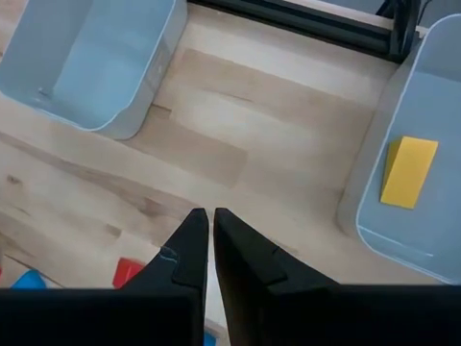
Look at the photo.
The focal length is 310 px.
Which one, the red block seen at 128,267 or the yellow block seen at 412,150, is not the rightmost of the two?
[A] the red block
[B] the yellow block
A
In a photo editor, should I drag the blue block seen at 30,278 left or right to bring it horizontally closer to the yellow block seen at 412,150?
[A] right
[B] left
A
One statement says the bin seen at 87,54 is right of the image centre; another says it is left. Which should be rejected, the first or the second?
[A] the second
[B] the first
B
